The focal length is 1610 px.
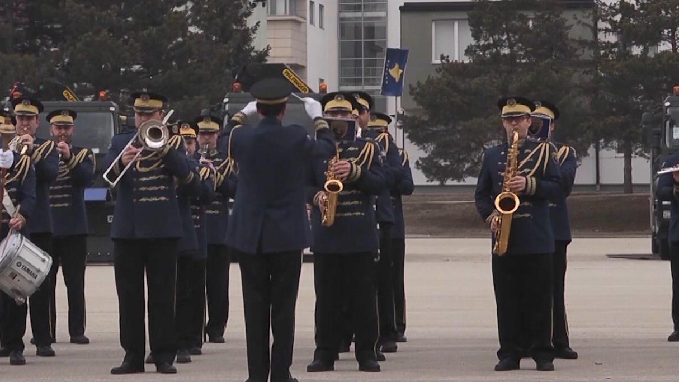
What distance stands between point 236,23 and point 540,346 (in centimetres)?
4190

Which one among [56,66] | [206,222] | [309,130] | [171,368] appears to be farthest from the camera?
[56,66]

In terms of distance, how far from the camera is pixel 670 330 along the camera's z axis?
606 inches

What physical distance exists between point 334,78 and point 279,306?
61.9 m

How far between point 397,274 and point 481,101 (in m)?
34.6

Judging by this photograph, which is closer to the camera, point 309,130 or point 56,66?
point 309,130

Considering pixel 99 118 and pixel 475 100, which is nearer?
pixel 99 118

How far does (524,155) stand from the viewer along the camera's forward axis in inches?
479

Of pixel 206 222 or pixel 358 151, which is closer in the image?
pixel 358 151

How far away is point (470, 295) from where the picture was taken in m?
20.7

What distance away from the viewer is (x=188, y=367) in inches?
491

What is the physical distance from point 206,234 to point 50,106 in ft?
48.2

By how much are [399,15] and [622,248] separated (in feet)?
114

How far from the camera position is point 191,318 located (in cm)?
1358

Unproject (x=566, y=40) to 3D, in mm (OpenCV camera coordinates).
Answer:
(7054, -4668, 49902)

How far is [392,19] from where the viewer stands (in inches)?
2768

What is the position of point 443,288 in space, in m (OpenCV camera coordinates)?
(1.43, 1.34, 22.06)

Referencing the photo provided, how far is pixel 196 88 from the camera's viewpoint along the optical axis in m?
45.3

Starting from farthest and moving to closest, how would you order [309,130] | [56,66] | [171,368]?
[56,66] > [309,130] > [171,368]

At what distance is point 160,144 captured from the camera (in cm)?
1177

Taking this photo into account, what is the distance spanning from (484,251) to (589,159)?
29965 mm

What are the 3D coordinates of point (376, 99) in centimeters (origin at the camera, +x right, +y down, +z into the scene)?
(152, -373, 6566)

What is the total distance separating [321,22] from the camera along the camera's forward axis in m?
71.3
